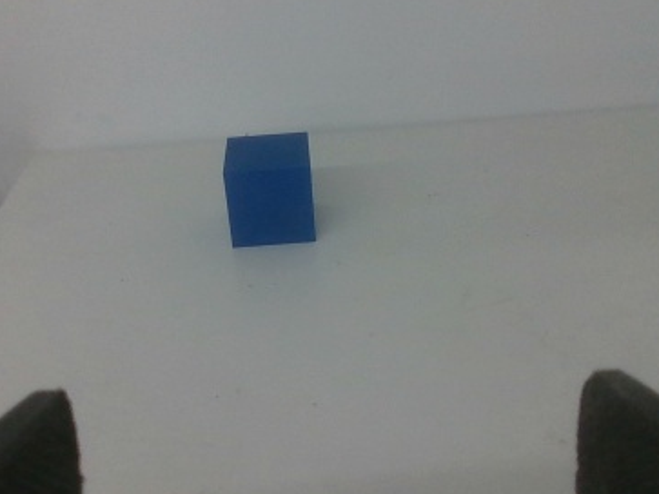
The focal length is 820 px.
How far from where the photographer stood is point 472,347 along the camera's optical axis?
399 millimetres

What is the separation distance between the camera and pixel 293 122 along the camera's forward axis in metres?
0.634

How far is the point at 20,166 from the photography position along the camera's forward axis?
64.2cm

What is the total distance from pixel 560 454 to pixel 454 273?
141 mm

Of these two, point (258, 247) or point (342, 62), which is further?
point (342, 62)

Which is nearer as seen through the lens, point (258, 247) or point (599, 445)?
point (599, 445)

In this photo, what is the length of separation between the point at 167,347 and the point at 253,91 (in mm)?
268

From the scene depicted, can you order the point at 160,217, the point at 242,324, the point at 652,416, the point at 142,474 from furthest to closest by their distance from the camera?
the point at 160,217
the point at 242,324
the point at 142,474
the point at 652,416

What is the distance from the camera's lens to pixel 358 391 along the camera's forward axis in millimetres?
377

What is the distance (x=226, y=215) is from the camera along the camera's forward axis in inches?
20.93

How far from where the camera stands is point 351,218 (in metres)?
0.517

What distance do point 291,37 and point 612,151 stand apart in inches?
9.53

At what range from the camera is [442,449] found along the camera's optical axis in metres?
0.342

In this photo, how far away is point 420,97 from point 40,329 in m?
0.336

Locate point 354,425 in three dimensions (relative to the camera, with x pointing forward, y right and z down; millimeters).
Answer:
(357, 11, 77)

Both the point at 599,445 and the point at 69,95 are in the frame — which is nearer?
the point at 599,445

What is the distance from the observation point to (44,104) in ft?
2.023

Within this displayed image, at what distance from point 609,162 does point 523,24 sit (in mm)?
122

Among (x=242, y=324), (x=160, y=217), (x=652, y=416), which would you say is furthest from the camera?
(x=160, y=217)

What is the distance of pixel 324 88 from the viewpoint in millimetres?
620

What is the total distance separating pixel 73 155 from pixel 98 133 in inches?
1.07

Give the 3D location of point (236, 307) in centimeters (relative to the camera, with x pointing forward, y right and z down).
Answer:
(43.9, -5.0, 3.3)

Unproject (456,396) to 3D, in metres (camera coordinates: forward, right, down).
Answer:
(0.369, 0.056, 0.067)
